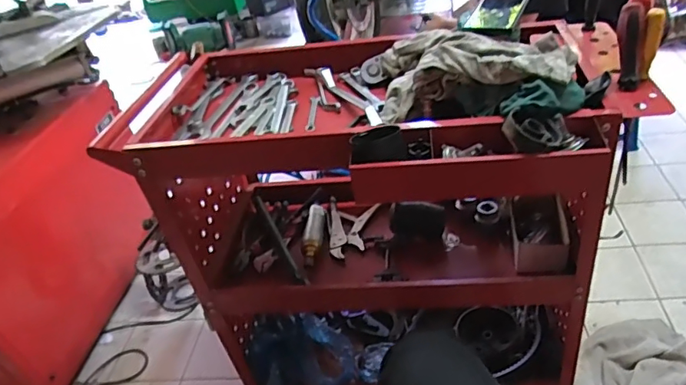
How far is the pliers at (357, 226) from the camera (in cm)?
106.1
